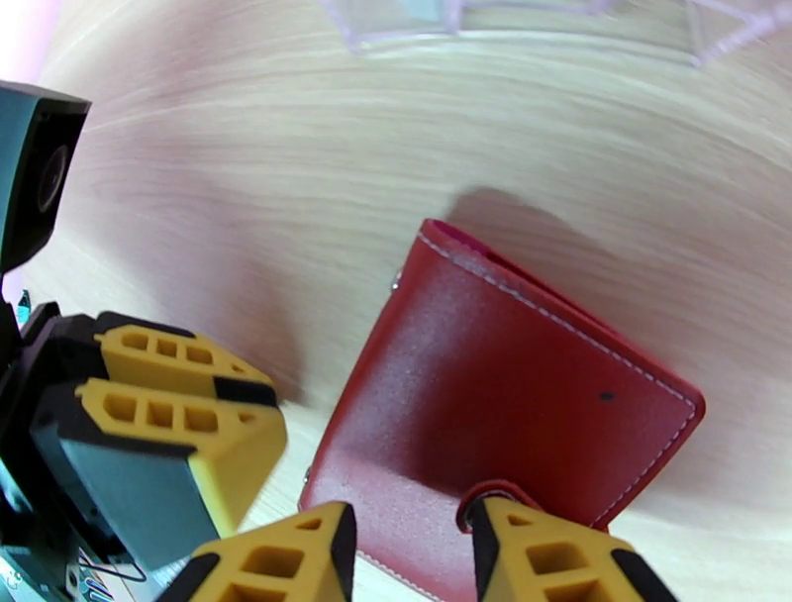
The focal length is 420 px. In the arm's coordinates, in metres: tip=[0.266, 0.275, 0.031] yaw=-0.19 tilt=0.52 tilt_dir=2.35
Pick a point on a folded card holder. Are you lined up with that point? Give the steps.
Folded card holder: pixel (515, 397)
Where the gripper would land: (434, 498)
Error right in the image ≈ 0.017 m
Error up in the image ≈ 0.031 m
Image right, in the arm's axes = (cos(yaw), sin(yaw)) = (cos(-0.19), sin(-0.19)) = (0.982, -0.189)
Image up, in the arm's axes = (-sin(yaw), cos(yaw)) = (0.189, 0.982)
Move = error right × image right + error up × image up = 0.017 × (0.982, -0.189) + 0.031 × (0.189, 0.982) = (0.023, 0.027) m
Goal = tip + move = (0.266, 0.275) + (0.023, 0.027) = (0.289, 0.302) m
Length of the move = √(0.023² + 0.027²) = 0.035 m
Lined up (within 0.02 m)? 0.035 ≥ 0.02, so no
